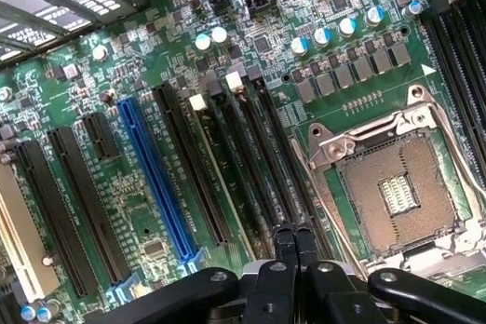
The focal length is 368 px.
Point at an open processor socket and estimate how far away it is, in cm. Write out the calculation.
Pixel: (396, 186)
Edges: (373, 121), (431, 274)
Size in the image = sqrt((431 - 373)^2 + (274 - 121)^2) = 164 px
Real size ≈ 8.4 cm
Depth = focal length * real size / size in the image = 368 * 8.4 / 164 = 18.8 cm
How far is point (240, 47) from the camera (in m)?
0.195
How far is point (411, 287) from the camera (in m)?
0.098
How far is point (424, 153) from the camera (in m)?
0.192
